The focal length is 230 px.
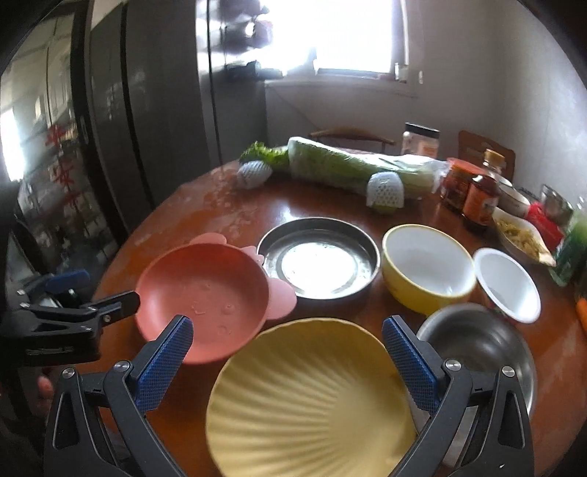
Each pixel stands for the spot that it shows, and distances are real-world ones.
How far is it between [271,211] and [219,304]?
0.629ft

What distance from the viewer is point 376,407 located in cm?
13.1

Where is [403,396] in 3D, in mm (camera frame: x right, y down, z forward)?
(83, 106, 125)

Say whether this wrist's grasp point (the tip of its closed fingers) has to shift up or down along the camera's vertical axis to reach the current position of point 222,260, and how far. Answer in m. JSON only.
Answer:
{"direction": "up", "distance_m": 0.026}

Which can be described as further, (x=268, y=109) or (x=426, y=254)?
(x=268, y=109)

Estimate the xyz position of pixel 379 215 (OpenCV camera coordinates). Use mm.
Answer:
(146, -57, 347)

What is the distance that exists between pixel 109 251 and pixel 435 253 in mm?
1924

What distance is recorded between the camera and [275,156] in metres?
0.428

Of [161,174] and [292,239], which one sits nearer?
[292,239]

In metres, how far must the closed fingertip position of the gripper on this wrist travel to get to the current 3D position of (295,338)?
0.054

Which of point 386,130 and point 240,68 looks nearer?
point 240,68

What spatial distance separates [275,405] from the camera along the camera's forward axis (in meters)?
0.139

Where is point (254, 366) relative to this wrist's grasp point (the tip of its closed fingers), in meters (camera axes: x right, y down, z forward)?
(-0.028, 0.051, 0.026)

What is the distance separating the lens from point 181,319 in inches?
3.89

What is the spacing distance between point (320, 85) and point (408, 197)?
111.7cm

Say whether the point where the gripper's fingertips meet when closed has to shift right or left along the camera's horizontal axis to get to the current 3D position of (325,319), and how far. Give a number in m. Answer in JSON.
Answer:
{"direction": "right", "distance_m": 0.028}

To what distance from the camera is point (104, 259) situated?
1.287m

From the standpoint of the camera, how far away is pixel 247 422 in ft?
0.410

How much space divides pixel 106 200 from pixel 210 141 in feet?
3.557

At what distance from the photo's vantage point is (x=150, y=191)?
3.423 feet

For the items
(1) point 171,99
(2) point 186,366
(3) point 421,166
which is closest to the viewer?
(2) point 186,366

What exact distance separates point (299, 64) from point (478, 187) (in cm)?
127.3

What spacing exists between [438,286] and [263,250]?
0.707 feet

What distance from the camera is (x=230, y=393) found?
0.442 ft

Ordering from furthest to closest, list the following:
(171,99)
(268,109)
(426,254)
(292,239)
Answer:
(268,109), (171,99), (292,239), (426,254)

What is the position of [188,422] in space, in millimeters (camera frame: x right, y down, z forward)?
(-80, 135, 126)

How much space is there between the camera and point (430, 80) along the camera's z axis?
0.833 metres
